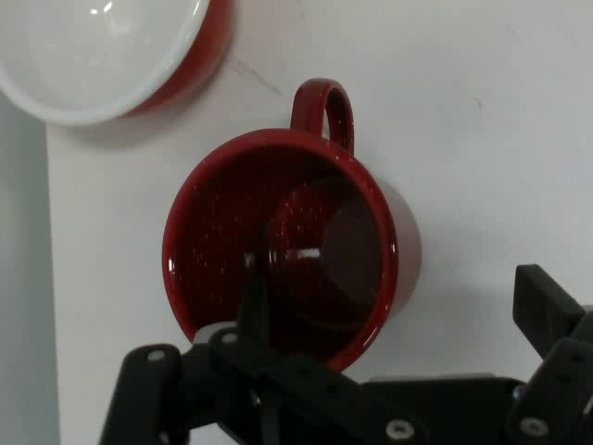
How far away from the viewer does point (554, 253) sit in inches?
Approx. 10.0in
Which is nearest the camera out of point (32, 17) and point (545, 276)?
Point (545, 276)
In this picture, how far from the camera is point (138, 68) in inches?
Approx. 12.8in
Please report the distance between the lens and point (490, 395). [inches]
Approx. 4.3in
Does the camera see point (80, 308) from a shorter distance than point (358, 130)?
No
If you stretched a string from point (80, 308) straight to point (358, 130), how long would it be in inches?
Approx. 7.9in
